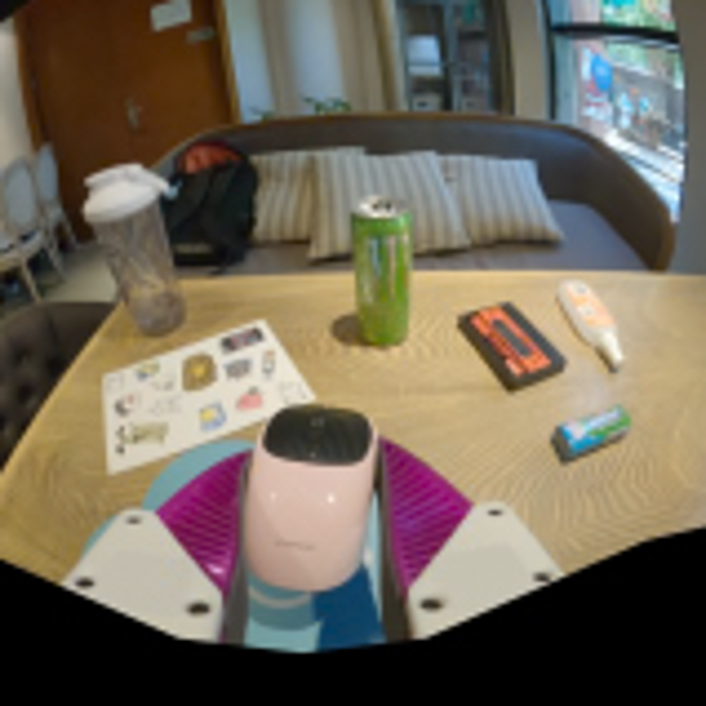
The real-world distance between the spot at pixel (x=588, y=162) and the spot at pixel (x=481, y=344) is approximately 127 cm.
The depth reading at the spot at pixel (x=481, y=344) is 40 cm.
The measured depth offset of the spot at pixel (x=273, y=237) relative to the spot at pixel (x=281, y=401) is 78 cm.
